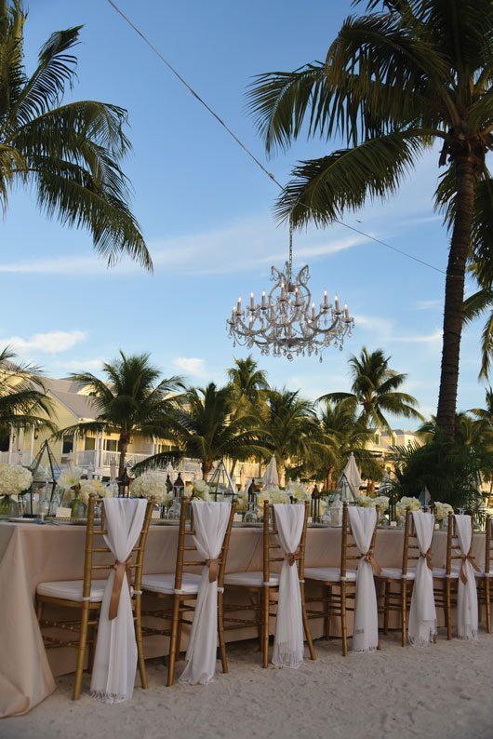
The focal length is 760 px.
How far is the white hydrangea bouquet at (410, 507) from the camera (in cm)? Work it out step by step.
Edge pixels: (396, 517), (418, 500)
Actual size ≈ 25.8 cm
Apparent size = √((418 − 396)² + (517 − 500)²) = 28 px
Distance from the camera = focal length × actual size ÷ apparent size = 760 × 25.8 ÷ 28 = 700.3 cm
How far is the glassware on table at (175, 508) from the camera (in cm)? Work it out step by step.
Edge pixels: (175, 497), (173, 521)
Actual size ≈ 19.6 cm
Apparent size = √((175 − 173)² + (521 − 497)²) = 24 px
Distance from the camera = focal length × actual size ÷ apparent size = 760 × 19.6 ÷ 24 = 620.7 cm
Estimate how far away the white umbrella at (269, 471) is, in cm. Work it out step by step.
Edge pixels: (272, 455), (274, 487)
Actual size ≈ 35.3 cm
Apparent size = √((274 − 272)² + (487 − 455)²) = 32 px
Distance from the camera = focal length × actual size ÷ apparent size = 760 × 35.3 ÷ 32 = 838.4 cm
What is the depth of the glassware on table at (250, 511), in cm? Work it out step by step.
Edge pixels: (251, 502), (251, 523)
Actual size ≈ 18.2 cm
Apparent size = 523 − 502 = 21 px
Distance from the camera = focal length × actual size ÷ apparent size = 760 × 18.2 ÷ 21 = 658.7 cm
